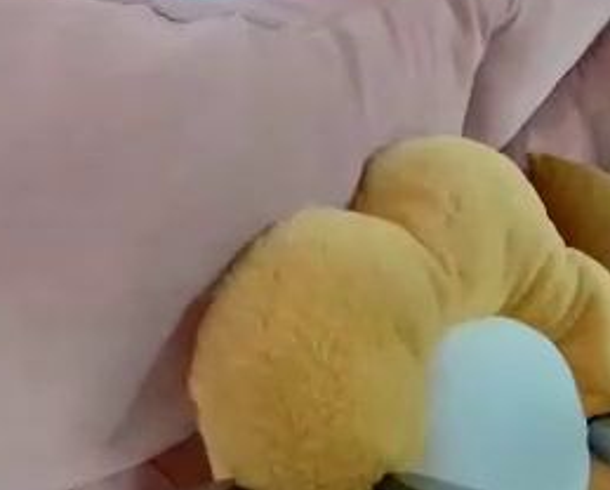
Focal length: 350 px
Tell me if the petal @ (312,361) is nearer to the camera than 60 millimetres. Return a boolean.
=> false
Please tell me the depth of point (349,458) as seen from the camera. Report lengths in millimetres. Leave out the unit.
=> 82
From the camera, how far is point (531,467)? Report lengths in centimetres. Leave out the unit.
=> 11.2
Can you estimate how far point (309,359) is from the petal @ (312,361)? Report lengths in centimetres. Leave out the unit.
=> 0.1
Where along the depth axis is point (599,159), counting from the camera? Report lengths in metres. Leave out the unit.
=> 0.325
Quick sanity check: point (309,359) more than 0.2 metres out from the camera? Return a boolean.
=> false
